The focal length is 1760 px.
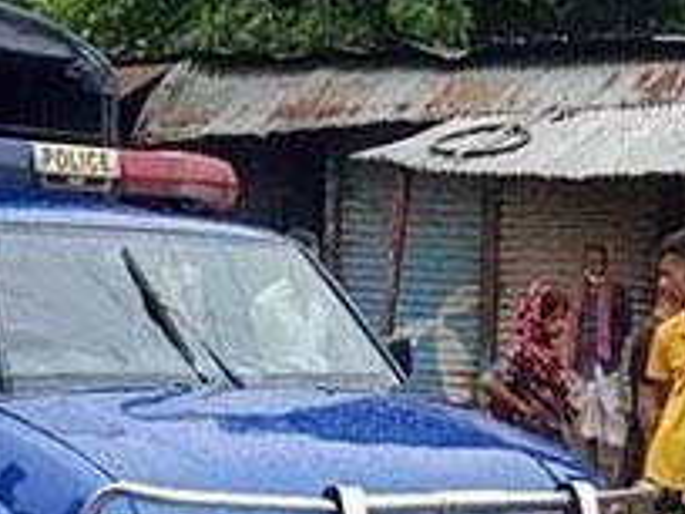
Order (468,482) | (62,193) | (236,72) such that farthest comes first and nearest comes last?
(236,72), (62,193), (468,482)

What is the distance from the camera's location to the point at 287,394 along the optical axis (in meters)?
5.23

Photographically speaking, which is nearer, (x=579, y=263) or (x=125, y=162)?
(x=125, y=162)

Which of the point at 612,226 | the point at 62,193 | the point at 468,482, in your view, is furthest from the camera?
the point at 612,226

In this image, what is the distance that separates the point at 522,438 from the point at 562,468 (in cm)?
25

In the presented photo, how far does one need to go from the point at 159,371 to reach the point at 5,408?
574mm

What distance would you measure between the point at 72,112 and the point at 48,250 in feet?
11.1

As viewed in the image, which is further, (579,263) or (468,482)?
(579,263)

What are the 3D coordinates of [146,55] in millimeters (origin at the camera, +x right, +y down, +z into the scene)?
(-1755, -1830, 16698)

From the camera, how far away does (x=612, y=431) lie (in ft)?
31.5

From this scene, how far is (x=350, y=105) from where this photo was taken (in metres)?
14.0

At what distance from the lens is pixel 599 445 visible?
9.73 m

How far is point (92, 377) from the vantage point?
522 cm

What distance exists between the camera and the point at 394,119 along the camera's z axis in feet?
44.6

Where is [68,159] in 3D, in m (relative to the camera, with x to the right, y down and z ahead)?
(-0.97, -0.35, 6.62)

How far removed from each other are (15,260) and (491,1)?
13685 millimetres

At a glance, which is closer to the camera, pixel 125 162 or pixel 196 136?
pixel 125 162

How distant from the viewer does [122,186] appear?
6.79 meters

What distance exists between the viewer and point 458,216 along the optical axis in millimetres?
13857

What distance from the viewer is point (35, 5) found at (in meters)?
18.5

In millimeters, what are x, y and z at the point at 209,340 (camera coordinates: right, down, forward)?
(-399, 259, 5529)

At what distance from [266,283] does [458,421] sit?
3.38 feet

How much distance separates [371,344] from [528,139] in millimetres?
6431
